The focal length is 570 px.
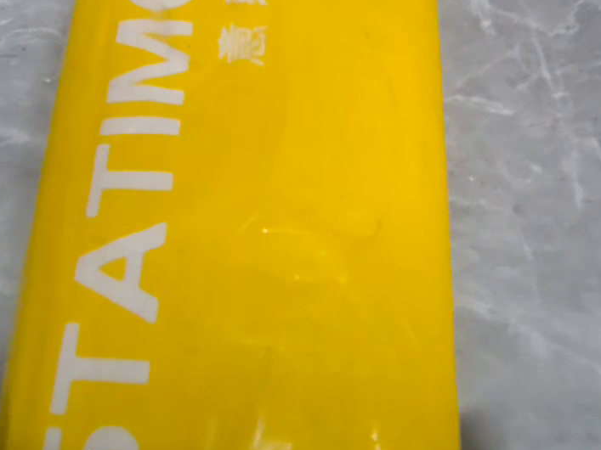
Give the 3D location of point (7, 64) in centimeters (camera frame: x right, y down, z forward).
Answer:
(-7.3, -3.7, 13.6)

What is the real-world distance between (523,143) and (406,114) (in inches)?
1.45

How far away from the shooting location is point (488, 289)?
12.5 cm

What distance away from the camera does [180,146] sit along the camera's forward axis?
101 millimetres

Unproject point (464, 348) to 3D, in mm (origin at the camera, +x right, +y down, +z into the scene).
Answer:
(34, 24, 121)

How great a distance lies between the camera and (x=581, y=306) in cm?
12.5

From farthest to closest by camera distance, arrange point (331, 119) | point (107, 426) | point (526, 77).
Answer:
point (526, 77), point (331, 119), point (107, 426)

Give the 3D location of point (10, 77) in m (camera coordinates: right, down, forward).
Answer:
(-0.071, -0.034, 0.135)

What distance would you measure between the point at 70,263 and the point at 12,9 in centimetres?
8.1

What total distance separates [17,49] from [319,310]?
0.100 metres

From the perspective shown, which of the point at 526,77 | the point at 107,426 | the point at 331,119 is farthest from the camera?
the point at 526,77

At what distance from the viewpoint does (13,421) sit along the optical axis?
0.298 ft

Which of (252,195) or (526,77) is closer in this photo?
(252,195)

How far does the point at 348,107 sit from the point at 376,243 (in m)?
0.025

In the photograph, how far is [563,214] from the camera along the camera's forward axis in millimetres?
130

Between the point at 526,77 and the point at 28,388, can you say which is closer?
the point at 28,388

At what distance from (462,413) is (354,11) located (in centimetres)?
8.0

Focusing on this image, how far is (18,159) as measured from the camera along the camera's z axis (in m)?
0.129

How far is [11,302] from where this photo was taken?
12.1 centimetres

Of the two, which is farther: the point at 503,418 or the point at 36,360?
the point at 503,418

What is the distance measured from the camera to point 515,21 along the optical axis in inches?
5.65

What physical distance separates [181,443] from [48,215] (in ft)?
0.147

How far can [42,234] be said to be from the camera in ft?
0.332
